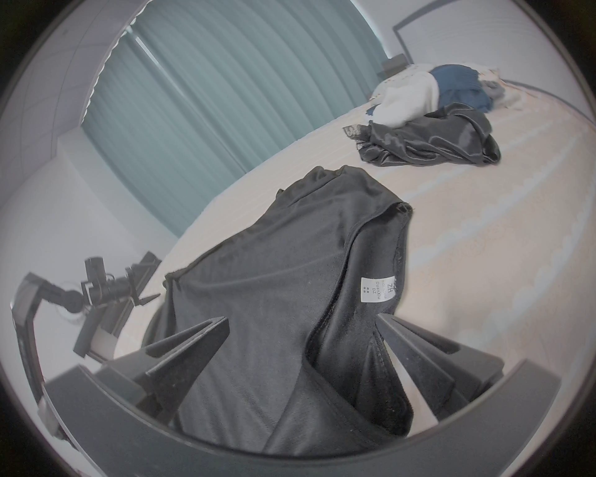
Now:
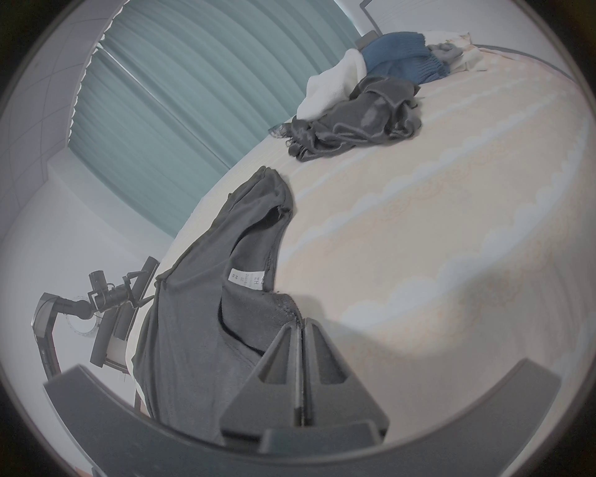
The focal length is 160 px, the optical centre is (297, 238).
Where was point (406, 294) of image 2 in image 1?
[541, 277]
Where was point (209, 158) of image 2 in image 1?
[225, 158]
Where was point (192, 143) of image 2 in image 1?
[210, 141]
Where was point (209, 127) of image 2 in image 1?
[230, 127]
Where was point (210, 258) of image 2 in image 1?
[269, 260]
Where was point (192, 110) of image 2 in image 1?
[215, 108]
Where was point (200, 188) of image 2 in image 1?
[211, 189]
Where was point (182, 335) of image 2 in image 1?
[237, 364]
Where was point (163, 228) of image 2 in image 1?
[165, 224]
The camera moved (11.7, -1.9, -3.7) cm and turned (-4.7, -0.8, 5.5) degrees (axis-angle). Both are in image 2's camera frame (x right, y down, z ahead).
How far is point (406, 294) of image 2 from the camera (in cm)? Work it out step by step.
In image 1: (541, 277)
Lens distortion: too large to triangulate
Depth ≈ 6.8 cm
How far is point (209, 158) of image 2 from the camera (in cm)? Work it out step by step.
In image 1: (225, 158)
Lens distortion: too large to triangulate
Depth ≈ 140.9 cm
